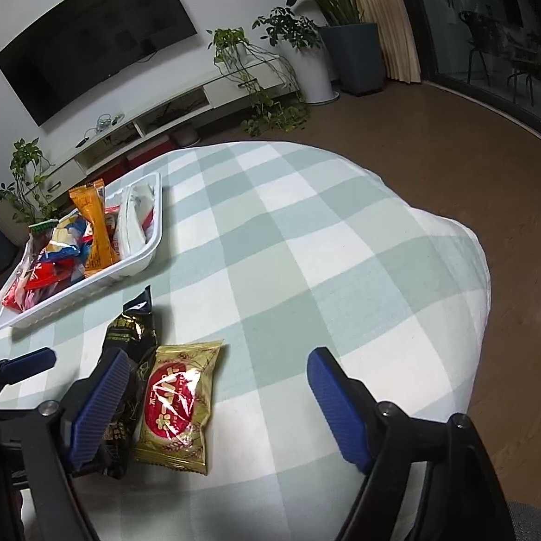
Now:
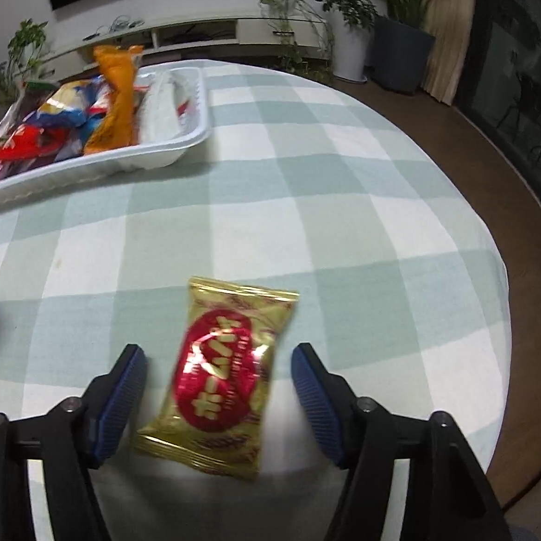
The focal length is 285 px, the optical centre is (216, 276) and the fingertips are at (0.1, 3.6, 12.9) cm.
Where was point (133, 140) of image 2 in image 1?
[114, 258]
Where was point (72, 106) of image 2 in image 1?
[67, 242]
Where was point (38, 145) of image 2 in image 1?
[54, 274]
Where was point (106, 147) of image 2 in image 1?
[98, 269]
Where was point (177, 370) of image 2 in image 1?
[146, 404]
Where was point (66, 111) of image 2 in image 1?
[64, 248]
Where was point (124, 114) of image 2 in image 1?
[102, 240]
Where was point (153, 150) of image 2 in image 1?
[128, 263]
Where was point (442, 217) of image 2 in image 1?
[360, 229]
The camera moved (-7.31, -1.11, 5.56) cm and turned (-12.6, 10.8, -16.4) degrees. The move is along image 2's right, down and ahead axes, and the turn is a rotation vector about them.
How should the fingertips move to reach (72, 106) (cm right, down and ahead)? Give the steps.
Same point in image 1: (67, 242)
Lens distortion: too large to triangulate
Depth ≈ 17.3 cm
Right of the camera ≈ -11.3 cm
Down from the camera ≈ -13.4 cm
From the fingertips = (right, down, depth) − fingertips = (-11.3, -13.4, 17.3) − (0.1, 3.6, 12.9) = (-11.4, -17.0, 4.4) cm
Would closing now pinch that exact spot? no
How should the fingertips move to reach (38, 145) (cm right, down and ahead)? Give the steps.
Same point in image 1: (54, 274)
Lens distortion: too large to triangulate
Depth ≈ 19.1 cm
Right of the camera ≈ -15.4 cm
Down from the camera ≈ -11.3 cm
From the fingertips = (right, down, depth) − fingertips = (-15.4, -11.3, 19.1) − (0.1, 3.6, 12.9) = (-15.5, -14.9, 6.2) cm
Would closing now pinch that exact spot? no
